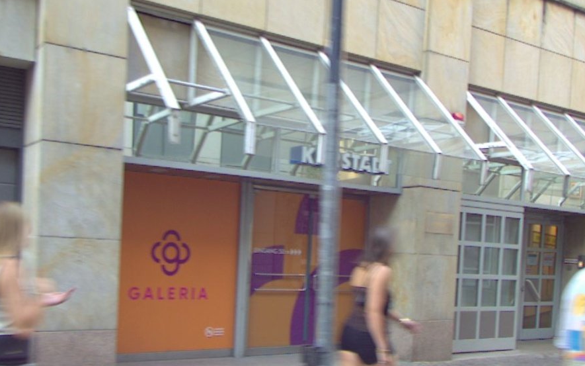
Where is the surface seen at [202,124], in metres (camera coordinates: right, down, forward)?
(-1.21, -0.74, 8.75)

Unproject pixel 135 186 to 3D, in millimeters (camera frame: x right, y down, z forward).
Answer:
(-1917, 41, 7849)

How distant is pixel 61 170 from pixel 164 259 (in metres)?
2.16

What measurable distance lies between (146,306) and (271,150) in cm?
244

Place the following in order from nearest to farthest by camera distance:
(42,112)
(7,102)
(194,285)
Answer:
(42,112), (7,102), (194,285)

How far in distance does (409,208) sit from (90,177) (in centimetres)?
464

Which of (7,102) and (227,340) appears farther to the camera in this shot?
(227,340)

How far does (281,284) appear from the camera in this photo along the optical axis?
361 inches

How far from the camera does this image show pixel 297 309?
9.28 metres

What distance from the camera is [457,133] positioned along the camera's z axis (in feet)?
28.5

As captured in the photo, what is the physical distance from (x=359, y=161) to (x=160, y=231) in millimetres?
2848

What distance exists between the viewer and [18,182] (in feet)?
21.4

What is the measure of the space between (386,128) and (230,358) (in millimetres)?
3539

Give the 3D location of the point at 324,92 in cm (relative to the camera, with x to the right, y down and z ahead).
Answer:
(13, -38, 298)

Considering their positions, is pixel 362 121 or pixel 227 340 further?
pixel 227 340

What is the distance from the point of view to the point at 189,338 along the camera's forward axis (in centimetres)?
821

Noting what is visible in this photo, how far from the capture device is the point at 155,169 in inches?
315

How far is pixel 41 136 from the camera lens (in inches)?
243

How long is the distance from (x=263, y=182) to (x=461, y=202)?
11.1 ft

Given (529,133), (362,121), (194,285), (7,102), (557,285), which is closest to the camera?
(557,285)

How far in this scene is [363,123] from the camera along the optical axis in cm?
752

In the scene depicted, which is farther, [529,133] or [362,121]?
[529,133]

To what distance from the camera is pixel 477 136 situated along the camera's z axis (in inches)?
415
